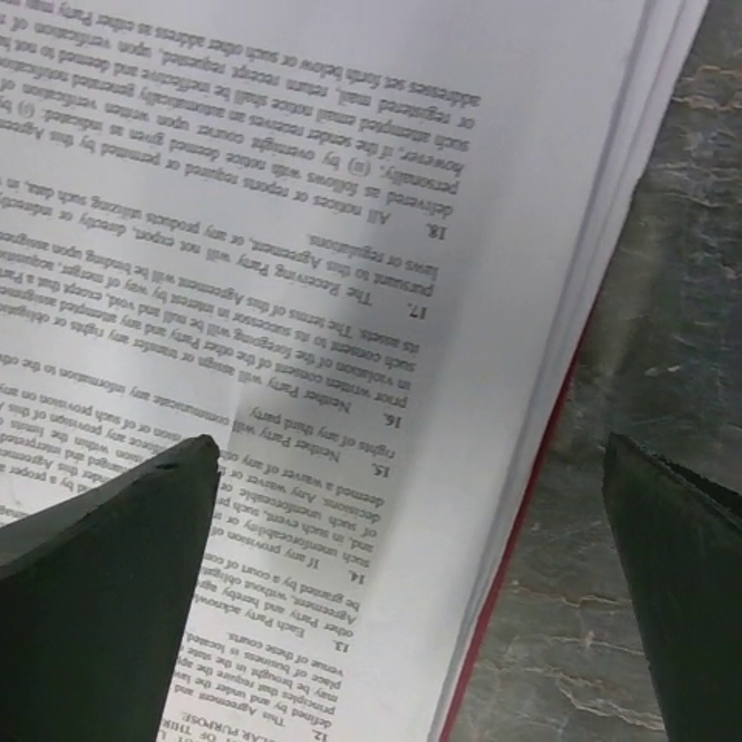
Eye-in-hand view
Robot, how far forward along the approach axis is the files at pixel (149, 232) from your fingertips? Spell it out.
Four centimetres
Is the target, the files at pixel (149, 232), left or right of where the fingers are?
Left
